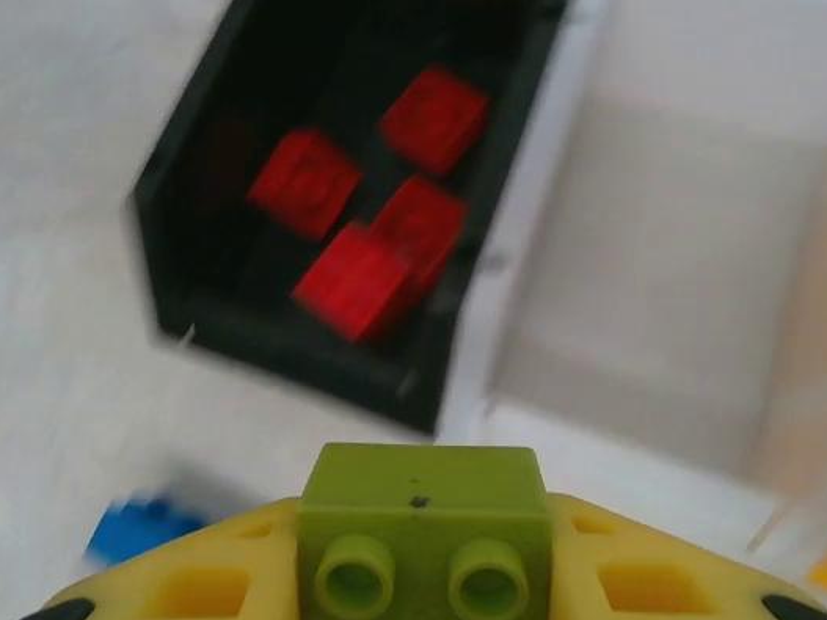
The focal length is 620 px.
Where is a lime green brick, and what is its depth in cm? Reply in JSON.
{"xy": [421, 525], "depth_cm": 7.0}
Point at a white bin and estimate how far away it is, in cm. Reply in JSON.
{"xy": [672, 267], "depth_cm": 25.0}
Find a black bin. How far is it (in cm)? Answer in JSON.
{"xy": [217, 126], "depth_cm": 22.7}
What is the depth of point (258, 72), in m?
0.240
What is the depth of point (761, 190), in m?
0.253
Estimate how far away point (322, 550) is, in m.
0.072
